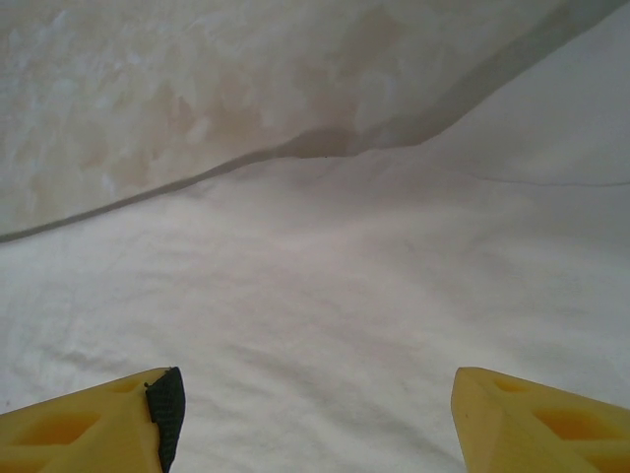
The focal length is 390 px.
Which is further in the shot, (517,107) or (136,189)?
(136,189)

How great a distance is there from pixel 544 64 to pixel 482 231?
0.070 metres

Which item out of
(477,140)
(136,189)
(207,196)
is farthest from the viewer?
(136,189)

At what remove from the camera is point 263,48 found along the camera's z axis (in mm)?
207

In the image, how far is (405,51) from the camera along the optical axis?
0.175 meters

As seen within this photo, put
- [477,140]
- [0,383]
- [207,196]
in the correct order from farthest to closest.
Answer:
[0,383], [207,196], [477,140]

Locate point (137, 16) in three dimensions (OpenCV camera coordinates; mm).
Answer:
(-116, -147, 250)

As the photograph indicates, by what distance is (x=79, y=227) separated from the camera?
0.262 metres

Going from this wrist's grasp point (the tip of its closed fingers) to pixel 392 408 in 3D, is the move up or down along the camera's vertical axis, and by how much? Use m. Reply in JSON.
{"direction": "down", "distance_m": 0.038}

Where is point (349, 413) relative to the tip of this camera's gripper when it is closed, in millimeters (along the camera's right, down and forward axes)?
(15, 43, 82)

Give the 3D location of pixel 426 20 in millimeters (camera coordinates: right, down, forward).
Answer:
(50, -99, 172)

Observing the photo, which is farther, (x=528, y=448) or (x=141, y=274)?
(x=141, y=274)

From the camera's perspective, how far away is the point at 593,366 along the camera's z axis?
0.456 feet

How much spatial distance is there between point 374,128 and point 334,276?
71 millimetres

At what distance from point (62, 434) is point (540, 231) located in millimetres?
160

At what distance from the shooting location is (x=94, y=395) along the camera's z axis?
0.076m

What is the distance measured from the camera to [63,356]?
26.1 centimetres

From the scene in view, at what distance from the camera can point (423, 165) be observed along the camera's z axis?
0.553 feet

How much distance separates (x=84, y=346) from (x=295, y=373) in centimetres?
15.7

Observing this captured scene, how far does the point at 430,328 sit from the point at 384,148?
0.269ft

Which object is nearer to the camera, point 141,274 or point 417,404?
point 417,404

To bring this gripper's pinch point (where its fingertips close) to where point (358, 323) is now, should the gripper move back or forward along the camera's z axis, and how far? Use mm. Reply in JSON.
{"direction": "forward", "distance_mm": 83}

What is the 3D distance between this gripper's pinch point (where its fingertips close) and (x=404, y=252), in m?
0.091

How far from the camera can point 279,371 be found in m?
0.192

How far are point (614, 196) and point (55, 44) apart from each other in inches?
14.16

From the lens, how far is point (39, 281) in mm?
276

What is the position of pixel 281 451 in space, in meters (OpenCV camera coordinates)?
(-0.017, 0.103, 0.189)
